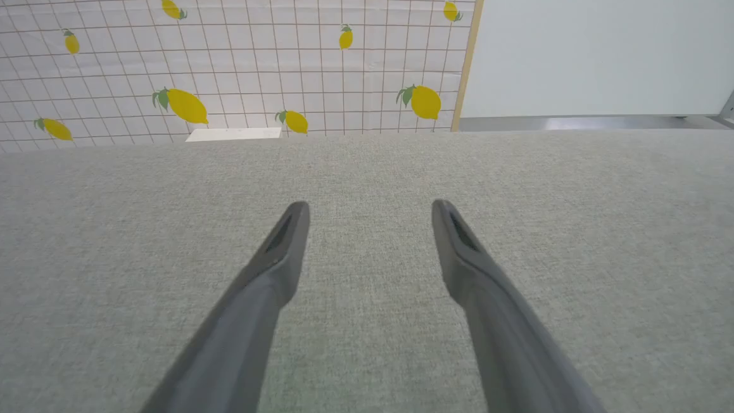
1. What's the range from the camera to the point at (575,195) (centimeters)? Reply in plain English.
Approximately 21.9 cm.
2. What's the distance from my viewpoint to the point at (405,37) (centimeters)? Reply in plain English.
Maybe 69.8 cm.
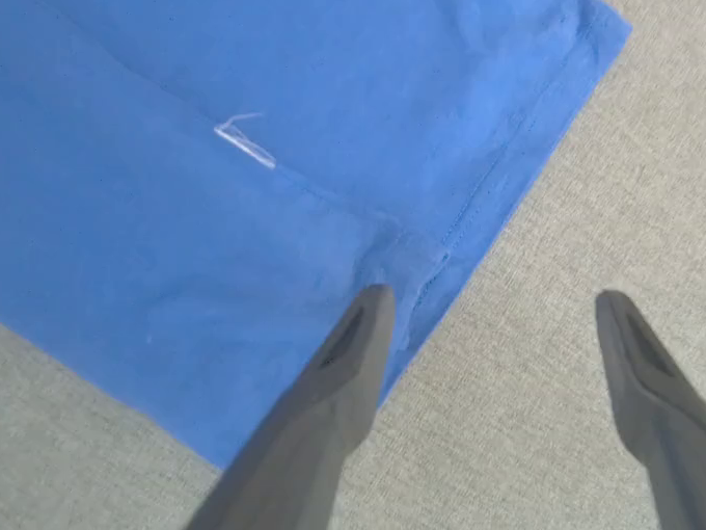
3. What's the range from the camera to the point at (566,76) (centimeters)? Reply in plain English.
Approximately 21.1 cm.
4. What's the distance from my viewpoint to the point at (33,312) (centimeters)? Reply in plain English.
Maybe 20.4 cm.
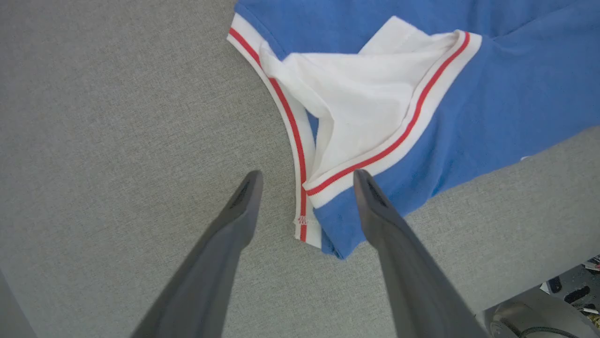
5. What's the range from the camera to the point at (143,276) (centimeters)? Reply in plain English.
Approximately 20.4 cm.
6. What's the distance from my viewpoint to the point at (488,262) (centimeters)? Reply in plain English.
Maybe 19.6 cm.
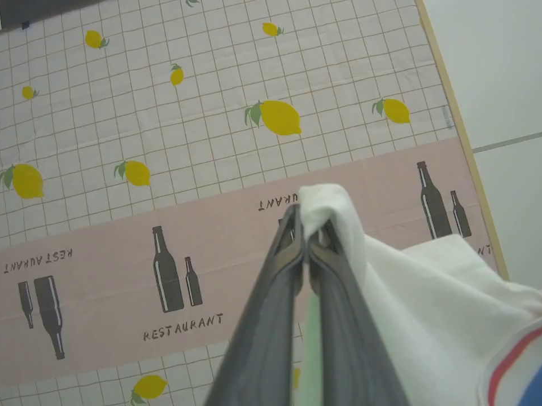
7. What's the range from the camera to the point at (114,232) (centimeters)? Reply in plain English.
Approximately 63.2 cm.
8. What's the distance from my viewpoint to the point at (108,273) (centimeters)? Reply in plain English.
Maybe 62.6 cm.
